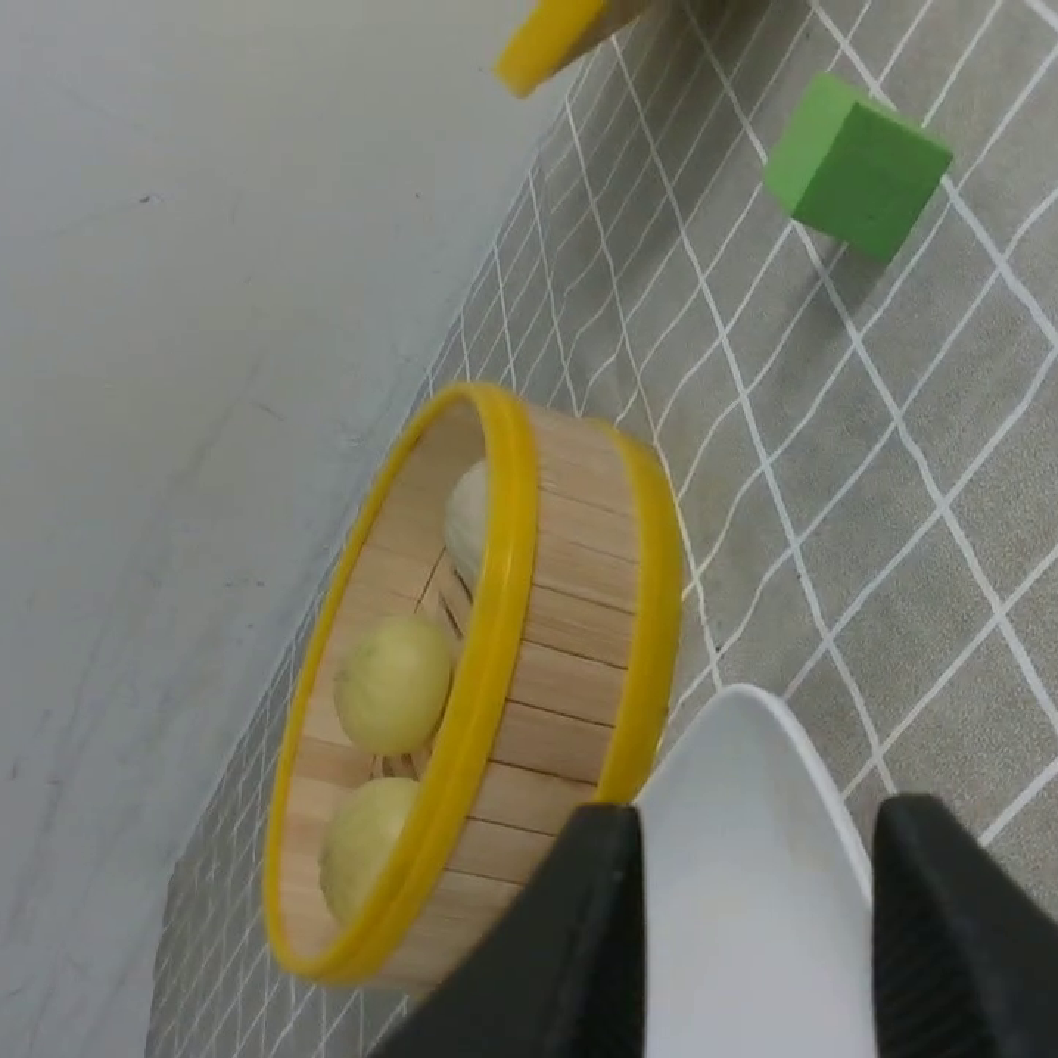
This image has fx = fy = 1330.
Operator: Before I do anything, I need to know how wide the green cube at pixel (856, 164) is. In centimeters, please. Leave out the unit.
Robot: 4.7
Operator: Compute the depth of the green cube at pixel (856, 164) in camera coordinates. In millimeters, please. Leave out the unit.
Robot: 376
